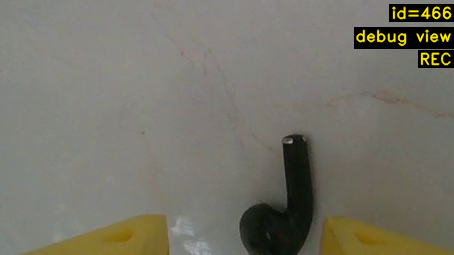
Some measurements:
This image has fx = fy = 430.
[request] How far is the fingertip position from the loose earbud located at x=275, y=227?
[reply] 11 millimetres
